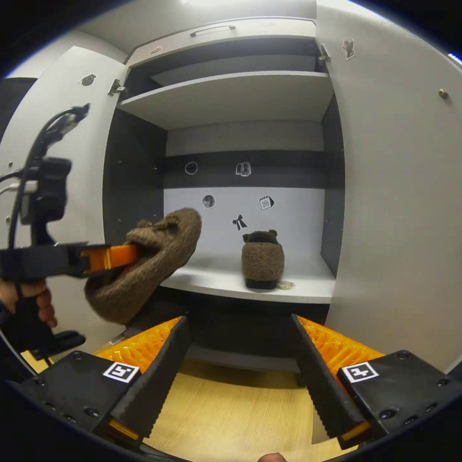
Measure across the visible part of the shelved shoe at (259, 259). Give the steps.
Physical size: about 7.2 cm
Edges: (241, 259), (284, 259)
Size in pixels = 284 - 241 = 43 px
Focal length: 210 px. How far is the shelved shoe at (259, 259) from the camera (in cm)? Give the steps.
Depth = focal length * physical size / size in pixels = 210 * 7.2 / 43 = 35.2 cm
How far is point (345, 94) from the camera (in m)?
0.200
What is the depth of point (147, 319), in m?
0.474
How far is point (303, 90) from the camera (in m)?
0.318
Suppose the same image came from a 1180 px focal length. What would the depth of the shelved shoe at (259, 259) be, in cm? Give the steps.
Depth = focal length * physical size / size in pixels = 1180 * 7.2 / 43 = 197.6 cm
